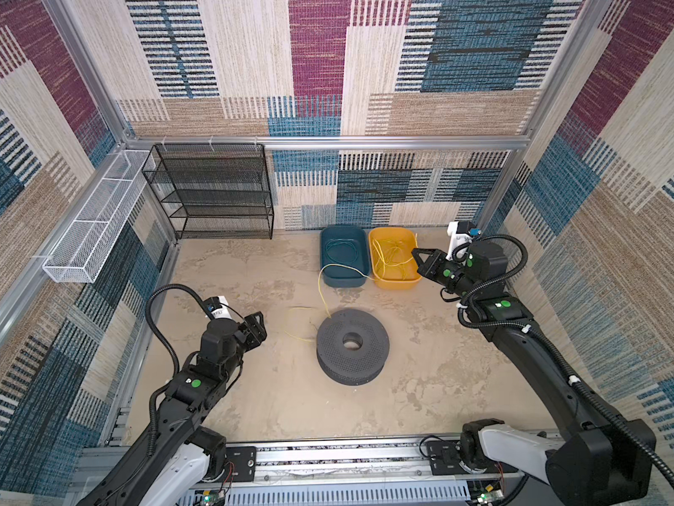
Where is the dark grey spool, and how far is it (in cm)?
(353, 345), 92.6 cm
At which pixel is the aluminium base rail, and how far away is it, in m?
(367, 472), 0.733 m
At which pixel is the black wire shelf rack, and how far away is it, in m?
(204, 190), 1.122 m
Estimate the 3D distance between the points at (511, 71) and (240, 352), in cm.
99.4
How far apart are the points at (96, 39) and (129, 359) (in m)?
0.851
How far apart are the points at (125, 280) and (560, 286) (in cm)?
124.2
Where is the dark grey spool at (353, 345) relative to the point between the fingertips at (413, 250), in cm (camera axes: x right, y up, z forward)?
-13.0, -27.0, 14.0
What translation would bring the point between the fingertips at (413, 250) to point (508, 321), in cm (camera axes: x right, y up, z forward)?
8.4, -12.9, -24.8
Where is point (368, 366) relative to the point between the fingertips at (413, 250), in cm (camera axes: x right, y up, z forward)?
-10.3, -29.9, 4.0
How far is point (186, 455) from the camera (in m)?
0.611
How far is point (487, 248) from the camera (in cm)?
59.5
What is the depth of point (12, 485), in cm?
58.4
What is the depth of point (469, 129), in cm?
97.8
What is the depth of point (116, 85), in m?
0.849
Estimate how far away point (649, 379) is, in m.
0.642
